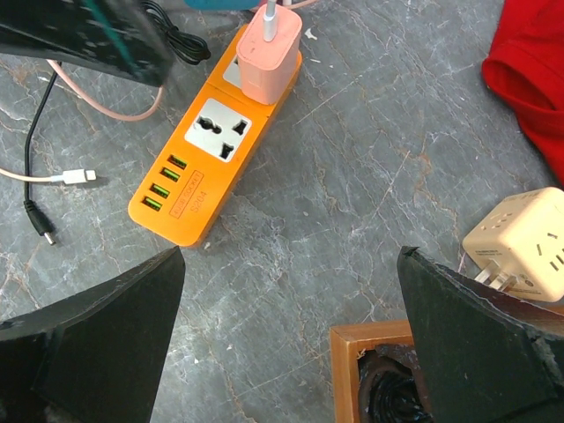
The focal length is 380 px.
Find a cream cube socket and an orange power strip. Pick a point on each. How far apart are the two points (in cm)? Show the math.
Cream cube socket: at (536, 242), depth ~ 24.2 cm
Orange power strip: at (198, 166), depth ~ 24.6 cm
Offset across the image ~ 22.2 cm
Depth offset = 24.6 - 24.2 = 0.4 cm
Distance = sqrt(offset across the image**2 + depth offset**2) = sqrt(22.2**2 + 0.4**2) = 22.2 cm
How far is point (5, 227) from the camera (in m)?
0.256
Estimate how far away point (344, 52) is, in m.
0.303
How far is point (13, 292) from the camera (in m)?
0.252
